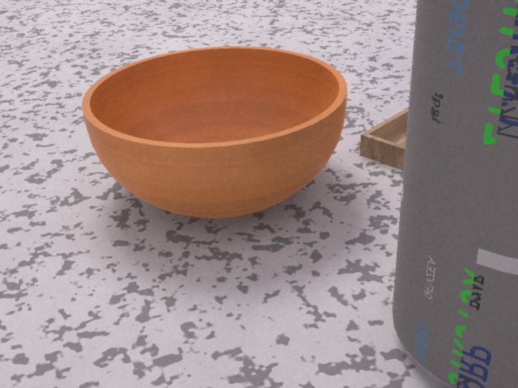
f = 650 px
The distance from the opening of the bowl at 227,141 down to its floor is 41 mm.
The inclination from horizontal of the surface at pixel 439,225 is 90 deg.
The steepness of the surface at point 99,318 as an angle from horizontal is 0 deg.
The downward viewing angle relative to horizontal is 31 deg.
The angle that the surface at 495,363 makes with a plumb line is 0 deg.
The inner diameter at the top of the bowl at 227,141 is 97 mm.
